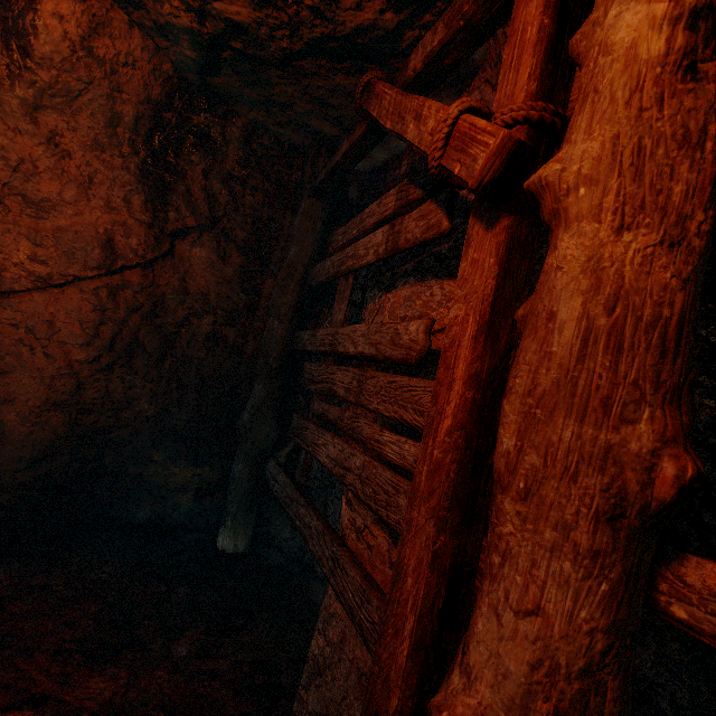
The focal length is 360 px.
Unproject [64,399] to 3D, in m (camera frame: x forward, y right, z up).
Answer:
(3.20, -2.62, -0.37)

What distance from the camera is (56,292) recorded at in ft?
10.3

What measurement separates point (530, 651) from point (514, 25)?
1.98 meters

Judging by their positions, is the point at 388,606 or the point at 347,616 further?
the point at 347,616

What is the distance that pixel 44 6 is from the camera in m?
2.64

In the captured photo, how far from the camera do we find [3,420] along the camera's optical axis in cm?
299

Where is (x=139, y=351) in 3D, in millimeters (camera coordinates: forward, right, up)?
(3613, -2207, 62)

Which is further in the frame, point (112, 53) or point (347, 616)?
point (112, 53)

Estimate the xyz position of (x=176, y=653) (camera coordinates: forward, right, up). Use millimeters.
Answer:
(2312, -1174, -1911)

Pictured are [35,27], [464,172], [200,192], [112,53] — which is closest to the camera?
[464,172]

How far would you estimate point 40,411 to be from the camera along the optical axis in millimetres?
3086

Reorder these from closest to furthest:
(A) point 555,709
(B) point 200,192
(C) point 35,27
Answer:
(A) point 555,709, (C) point 35,27, (B) point 200,192

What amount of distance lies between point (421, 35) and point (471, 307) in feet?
8.31

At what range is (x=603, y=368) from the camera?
762 millimetres

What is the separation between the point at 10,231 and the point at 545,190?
406 centimetres

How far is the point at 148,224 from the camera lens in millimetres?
3547

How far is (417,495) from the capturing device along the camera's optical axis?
49.3 inches

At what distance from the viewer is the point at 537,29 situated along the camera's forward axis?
48.5 inches

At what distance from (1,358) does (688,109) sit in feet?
14.4

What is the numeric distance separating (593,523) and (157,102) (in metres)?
4.63

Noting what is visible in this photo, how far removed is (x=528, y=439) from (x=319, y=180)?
357 centimetres

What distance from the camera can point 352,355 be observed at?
2.48m

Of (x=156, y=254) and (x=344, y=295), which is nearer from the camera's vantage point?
(x=344, y=295)
